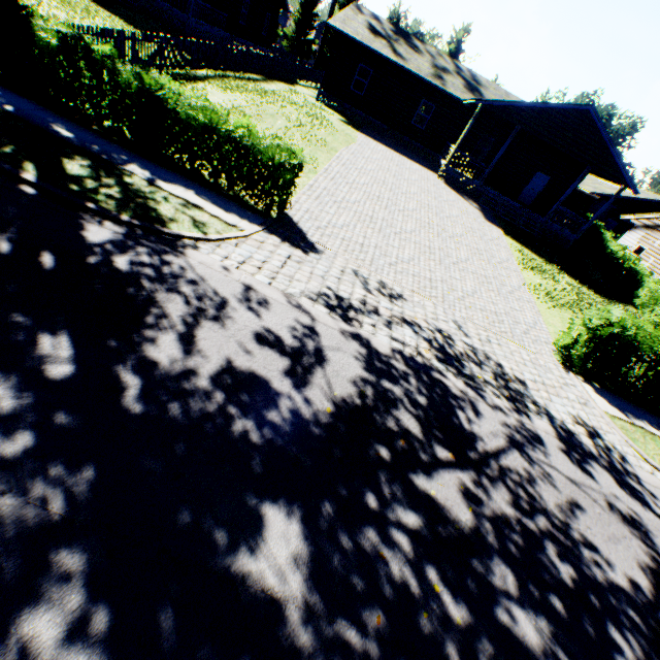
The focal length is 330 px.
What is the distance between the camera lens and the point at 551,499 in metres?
5.65

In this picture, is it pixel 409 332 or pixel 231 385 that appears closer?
pixel 231 385

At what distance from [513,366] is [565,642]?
5862 mm

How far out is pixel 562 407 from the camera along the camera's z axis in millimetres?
8195

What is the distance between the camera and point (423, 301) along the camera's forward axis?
9.52 metres

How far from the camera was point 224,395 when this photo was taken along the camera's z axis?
4.50 metres

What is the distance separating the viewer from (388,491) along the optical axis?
4.46 m

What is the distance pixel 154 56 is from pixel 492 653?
20026 mm

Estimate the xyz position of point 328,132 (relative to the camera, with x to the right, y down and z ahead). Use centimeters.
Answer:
(-8, -1071, 1789)

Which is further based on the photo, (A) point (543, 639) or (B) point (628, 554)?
(B) point (628, 554)

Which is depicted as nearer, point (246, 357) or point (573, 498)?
point (246, 357)

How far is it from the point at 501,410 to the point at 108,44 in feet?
42.6

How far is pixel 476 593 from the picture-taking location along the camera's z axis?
13.0 feet

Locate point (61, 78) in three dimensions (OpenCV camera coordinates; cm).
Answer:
(-668, -625, 821)

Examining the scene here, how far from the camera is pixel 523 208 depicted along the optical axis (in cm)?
2138

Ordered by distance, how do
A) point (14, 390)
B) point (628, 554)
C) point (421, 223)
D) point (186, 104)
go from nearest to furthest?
point (14, 390) → point (628, 554) → point (186, 104) → point (421, 223)

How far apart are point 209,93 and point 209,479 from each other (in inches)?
688

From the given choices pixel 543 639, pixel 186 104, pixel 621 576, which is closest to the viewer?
pixel 543 639

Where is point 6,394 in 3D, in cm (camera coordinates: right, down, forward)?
(-336, 67, 343)

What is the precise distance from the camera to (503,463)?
5828mm

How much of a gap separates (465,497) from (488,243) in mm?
14141

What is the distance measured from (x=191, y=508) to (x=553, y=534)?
17.5 feet

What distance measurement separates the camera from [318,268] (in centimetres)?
822
